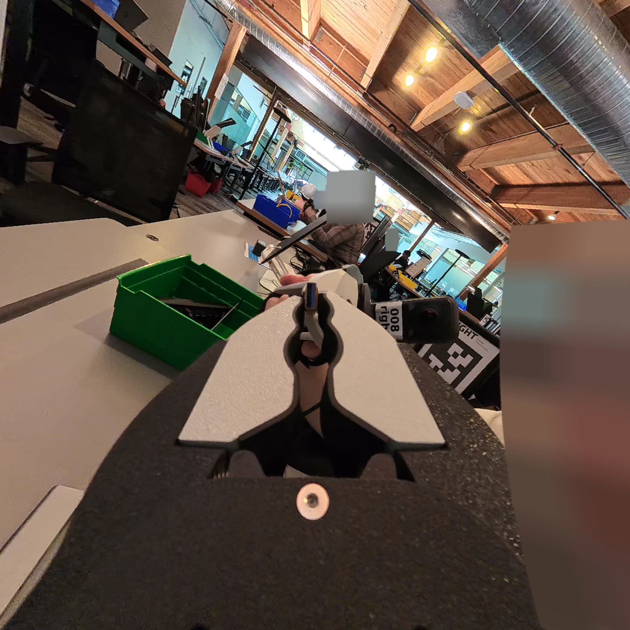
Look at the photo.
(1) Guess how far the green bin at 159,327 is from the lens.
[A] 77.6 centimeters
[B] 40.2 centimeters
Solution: B
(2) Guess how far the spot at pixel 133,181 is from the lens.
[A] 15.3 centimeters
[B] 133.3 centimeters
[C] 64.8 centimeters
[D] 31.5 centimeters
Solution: B
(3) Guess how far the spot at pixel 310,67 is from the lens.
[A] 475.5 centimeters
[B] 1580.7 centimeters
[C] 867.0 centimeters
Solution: A
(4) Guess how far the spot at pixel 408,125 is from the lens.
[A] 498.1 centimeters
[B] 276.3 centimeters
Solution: A
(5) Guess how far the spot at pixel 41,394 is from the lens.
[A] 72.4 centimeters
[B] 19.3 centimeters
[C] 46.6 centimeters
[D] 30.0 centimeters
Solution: D
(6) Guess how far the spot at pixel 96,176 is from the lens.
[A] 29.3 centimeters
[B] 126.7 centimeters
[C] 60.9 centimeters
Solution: B
